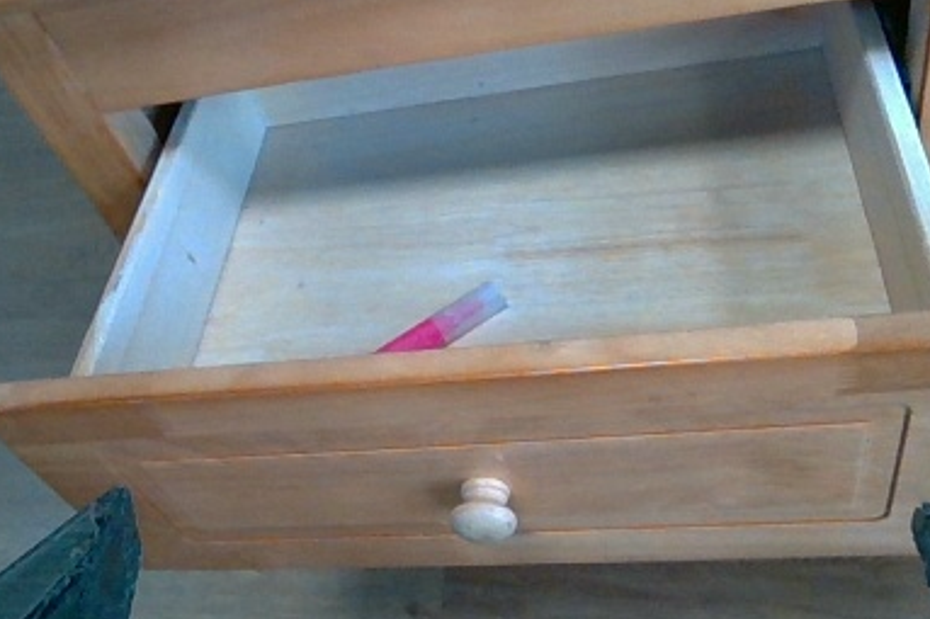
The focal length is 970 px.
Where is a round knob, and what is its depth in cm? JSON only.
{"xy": [486, 520], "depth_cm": 34.6}
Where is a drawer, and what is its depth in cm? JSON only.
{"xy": [744, 358], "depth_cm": 28.9}
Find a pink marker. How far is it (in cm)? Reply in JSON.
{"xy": [465, 314], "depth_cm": 46.3}
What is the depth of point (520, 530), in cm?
38.5
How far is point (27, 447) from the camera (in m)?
0.37
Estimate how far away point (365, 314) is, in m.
0.49
